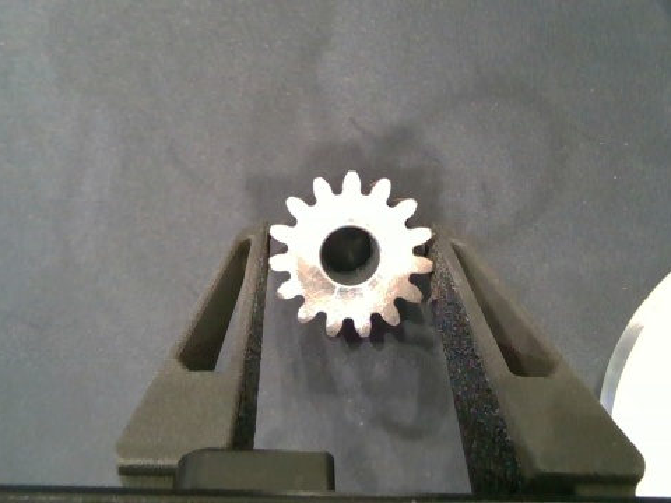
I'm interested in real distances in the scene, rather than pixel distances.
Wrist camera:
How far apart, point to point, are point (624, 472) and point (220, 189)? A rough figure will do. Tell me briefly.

The distance is about 12 centimeters.

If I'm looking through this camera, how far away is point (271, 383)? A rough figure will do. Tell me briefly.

The camera is 15 centimeters from point (271, 383).

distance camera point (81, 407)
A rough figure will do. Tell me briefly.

About 15 centimeters.

